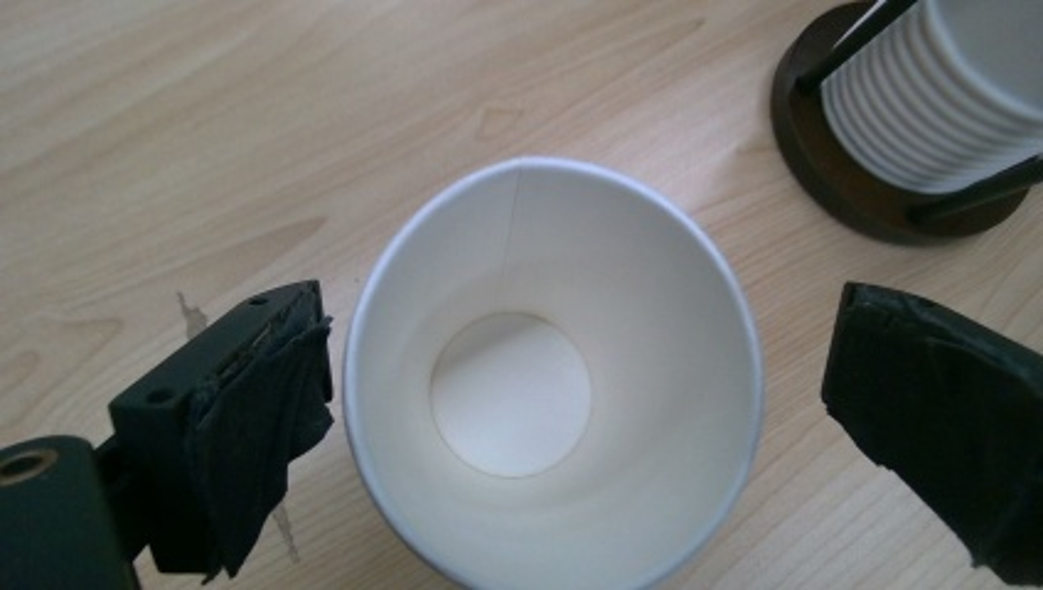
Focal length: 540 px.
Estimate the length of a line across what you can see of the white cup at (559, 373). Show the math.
Physical size ≈ 7.1 cm
Opposite edges: (345, 369), (761, 377)
Apparent size = sqrt((761 - 345)^2 + (377 - 369)^2) = 416 px
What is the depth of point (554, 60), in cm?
21.4
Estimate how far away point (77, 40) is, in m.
0.194
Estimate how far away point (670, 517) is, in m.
0.097
